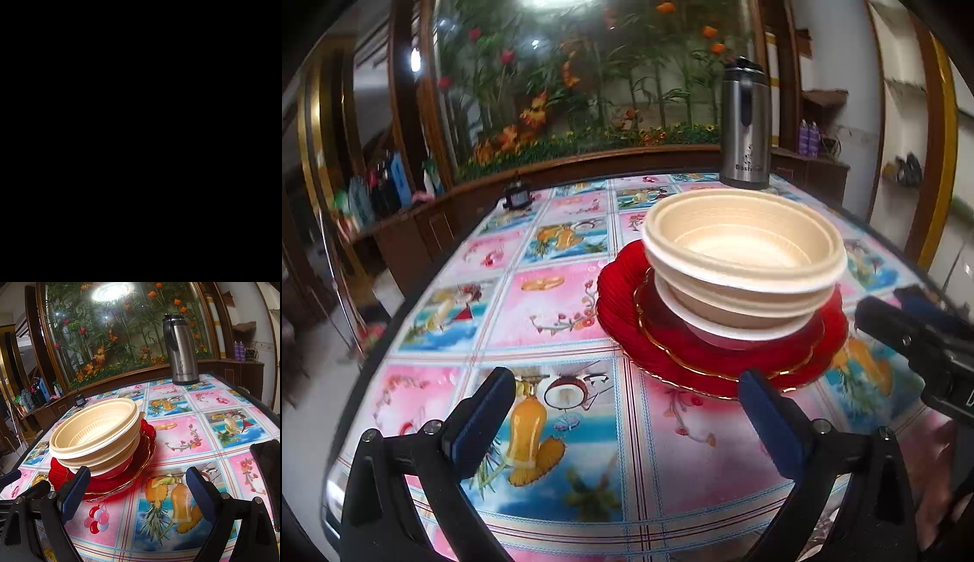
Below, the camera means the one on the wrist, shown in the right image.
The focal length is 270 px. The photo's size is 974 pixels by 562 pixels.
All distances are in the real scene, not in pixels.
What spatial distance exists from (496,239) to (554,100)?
3.394 ft

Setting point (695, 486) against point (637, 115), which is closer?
point (695, 486)

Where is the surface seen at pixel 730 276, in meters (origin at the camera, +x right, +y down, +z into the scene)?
(0.049, -0.007, 0.121)

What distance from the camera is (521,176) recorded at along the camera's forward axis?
118.1cm

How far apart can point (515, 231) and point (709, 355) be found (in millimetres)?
402

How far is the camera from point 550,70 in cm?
92.2

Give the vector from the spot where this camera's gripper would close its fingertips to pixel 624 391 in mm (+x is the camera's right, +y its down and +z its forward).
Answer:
(-2, 37, 53)

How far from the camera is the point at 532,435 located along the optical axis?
0.157 metres

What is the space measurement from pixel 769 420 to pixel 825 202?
0.610 m

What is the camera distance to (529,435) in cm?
15.7

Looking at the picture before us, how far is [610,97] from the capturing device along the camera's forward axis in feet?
3.529

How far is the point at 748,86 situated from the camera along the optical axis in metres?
0.359

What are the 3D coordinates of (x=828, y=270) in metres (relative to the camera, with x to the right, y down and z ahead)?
(0.109, -0.012, 0.114)

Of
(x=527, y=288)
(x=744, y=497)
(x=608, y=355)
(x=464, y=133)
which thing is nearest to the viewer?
(x=744, y=497)

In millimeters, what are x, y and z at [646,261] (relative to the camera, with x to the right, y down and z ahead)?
(18, -27, 249)

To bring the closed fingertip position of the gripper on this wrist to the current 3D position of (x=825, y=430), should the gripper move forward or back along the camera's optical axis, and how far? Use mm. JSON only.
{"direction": "back", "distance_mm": 73}

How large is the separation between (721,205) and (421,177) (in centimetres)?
162.2

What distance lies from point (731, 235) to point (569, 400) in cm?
19.2

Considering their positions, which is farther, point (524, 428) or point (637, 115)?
point (637, 115)

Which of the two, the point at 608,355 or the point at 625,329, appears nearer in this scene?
the point at 625,329

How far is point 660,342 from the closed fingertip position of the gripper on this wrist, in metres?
0.053

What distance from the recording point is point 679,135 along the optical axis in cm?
120.1

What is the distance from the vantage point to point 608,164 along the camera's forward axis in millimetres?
1205

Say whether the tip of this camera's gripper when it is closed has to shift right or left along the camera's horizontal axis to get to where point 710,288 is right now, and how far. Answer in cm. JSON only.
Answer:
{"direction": "right", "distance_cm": 4.3}

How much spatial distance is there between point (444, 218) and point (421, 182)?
0.290 m

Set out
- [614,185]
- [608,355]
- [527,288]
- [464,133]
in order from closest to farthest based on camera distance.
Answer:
[608,355] < [527,288] < [614,185] < [464,133]

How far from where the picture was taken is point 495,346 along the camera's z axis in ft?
0.751
